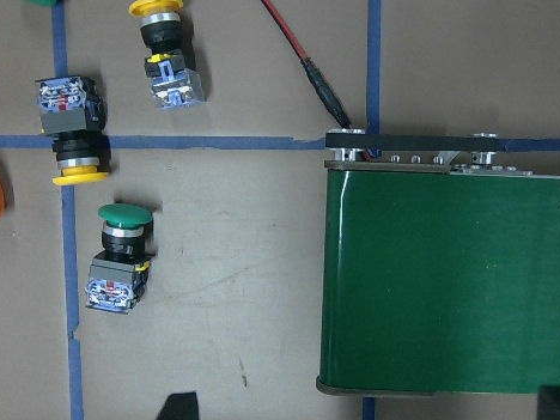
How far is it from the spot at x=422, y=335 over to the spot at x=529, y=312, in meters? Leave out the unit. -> 0.073
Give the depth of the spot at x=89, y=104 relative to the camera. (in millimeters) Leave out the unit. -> 418
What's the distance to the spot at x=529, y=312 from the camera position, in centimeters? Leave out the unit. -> 36.4
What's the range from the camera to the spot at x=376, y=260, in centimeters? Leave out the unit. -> 36.6
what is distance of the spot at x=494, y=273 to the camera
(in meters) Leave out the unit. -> 0.362
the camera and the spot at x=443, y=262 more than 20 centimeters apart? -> yep
